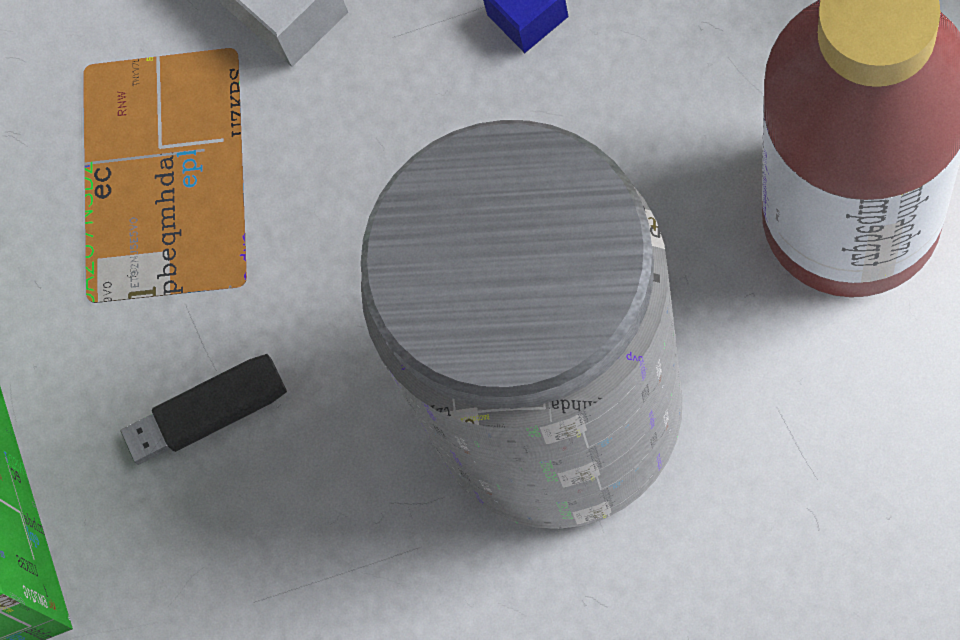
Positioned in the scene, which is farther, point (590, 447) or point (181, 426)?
point (181, 426)

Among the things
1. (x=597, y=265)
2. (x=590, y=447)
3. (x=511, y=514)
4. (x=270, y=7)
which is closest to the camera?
(x=597, y=265)

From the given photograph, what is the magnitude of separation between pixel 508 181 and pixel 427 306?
0.124ft

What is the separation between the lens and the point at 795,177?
579mm

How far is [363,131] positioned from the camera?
69.2 cm

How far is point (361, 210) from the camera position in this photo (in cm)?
68.4

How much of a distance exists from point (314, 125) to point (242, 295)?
0.063 meters

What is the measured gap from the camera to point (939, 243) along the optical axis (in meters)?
0.656

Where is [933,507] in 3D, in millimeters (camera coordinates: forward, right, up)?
(632, 138, -57)

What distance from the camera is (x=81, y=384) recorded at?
0.677 metres

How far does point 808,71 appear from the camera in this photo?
54.8 centimetres

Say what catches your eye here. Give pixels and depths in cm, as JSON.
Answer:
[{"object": "bottle", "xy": [860, 142], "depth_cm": 54.9}, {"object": "jar", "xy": [527, 320], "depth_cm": 50.6}]

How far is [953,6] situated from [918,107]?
0.150 meters

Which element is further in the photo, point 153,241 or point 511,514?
point 153,241

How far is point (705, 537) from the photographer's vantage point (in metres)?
0.637

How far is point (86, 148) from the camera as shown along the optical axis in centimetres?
70.2

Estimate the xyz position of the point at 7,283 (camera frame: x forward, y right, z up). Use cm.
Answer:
(69.1, -15.7, 1.2)

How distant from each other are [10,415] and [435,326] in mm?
222
